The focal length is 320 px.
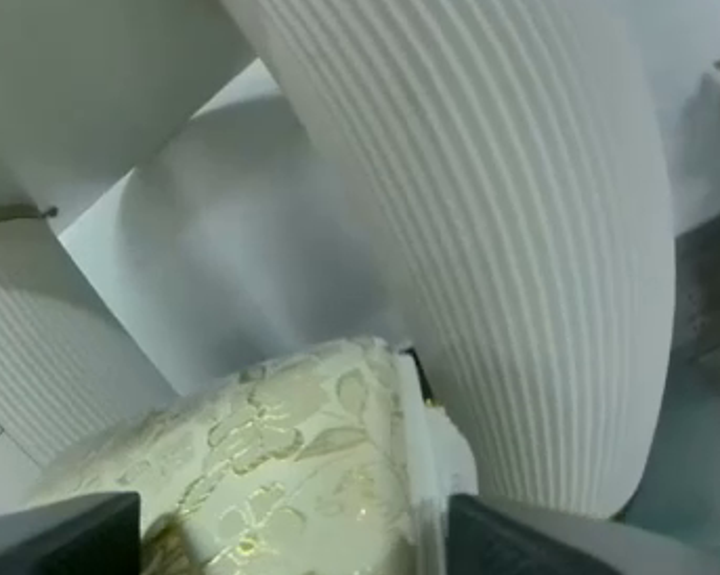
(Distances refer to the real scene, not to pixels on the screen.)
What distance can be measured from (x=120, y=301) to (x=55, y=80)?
62.0 cm

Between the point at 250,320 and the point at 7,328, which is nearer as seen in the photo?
the point at 7,328

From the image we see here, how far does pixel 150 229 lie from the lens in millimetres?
607

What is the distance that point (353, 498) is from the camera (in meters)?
0.08

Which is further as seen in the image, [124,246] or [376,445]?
[124,246]

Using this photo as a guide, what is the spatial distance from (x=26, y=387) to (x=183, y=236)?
0.46 meters

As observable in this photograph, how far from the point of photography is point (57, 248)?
1.101 ft

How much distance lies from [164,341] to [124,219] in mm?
328

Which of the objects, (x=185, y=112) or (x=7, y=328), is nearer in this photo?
(x=7, y=328)

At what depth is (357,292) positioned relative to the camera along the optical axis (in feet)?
2.35

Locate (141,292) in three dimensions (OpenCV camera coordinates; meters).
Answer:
(-0.527, -0.003, 0.655)

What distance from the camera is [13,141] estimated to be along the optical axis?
197 mm

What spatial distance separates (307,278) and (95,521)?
65.6 centimetres

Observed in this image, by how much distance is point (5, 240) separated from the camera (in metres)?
0.25

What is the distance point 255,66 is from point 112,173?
1.092 ft

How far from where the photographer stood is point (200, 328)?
711mm

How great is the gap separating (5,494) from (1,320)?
0.805ft

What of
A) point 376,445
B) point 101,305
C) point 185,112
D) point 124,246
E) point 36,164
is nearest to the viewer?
point 376,445

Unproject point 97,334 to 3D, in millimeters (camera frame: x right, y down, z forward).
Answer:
(-366, 56, 343)

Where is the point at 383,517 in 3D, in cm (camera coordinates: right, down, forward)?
(0.9, 6.0, 7.2)

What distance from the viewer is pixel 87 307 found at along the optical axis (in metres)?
0.34

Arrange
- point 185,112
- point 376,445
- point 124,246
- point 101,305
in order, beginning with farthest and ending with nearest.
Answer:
1. point 124,246
2. point 185,112
3. point 101,305
4. point 376,445

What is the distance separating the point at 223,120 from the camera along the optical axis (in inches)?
21.78
